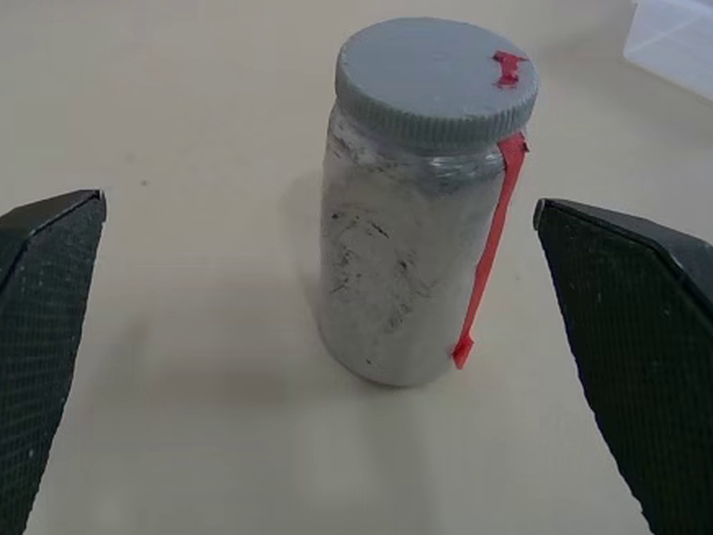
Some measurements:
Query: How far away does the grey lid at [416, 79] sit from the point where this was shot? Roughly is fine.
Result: Approximately 15 cm
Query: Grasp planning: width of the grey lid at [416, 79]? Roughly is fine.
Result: Approximately 5 cm
